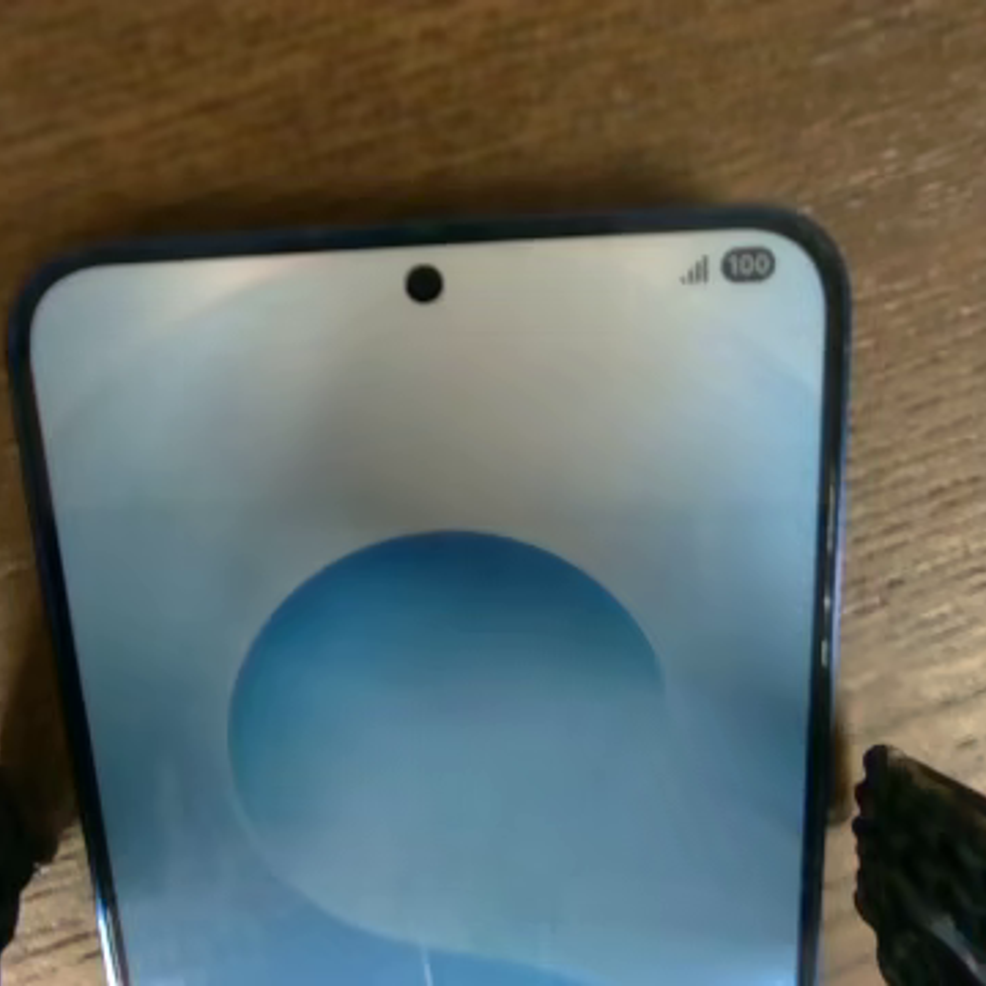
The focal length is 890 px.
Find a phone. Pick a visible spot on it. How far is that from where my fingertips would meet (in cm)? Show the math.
Where the fingertips would meet: pixel (438, 810), depth ≈ 9.5 cm
Phone: pixel (431, 456), depth ≈ 8.0 cm
Forward = object depth - fingertip depth = 8.0 - 9.5 = -1.5 cm
Right of the fingertips ≈ 0.0 cm
Down from the fingertips ≈ -3.7 cm
Total distance = sqrt(forward^2 + right^2 + down^2) = sqrt((-1.5)^2 + 0.0^2 + (-3.7)^2) = 4.0 cm
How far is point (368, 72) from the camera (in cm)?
8.2
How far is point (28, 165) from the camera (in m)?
0.08
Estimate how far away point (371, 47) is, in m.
0.08
